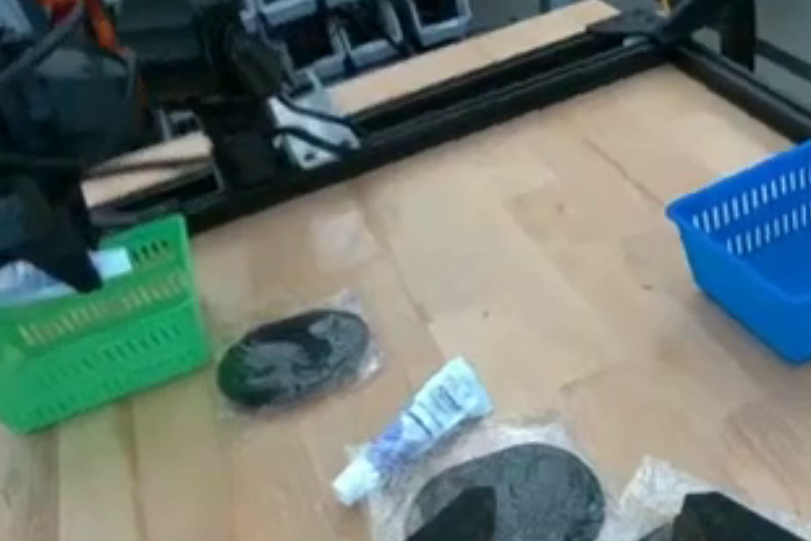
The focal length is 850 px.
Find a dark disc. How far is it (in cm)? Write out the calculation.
Pixel: (296, 356)
Endpoints: (220, 380), (368, 336)
Size in pixels = √((368 - 220)² + (380 - 336)²) = 154 px
True size ≈ 9.5 cm
Distance from the camera = focal length × true size / size in pixels = 850 × 9.5 / 154 = 52.4 cm
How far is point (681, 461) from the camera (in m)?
0.422
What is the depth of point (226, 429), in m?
0.498
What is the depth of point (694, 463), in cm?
41.9
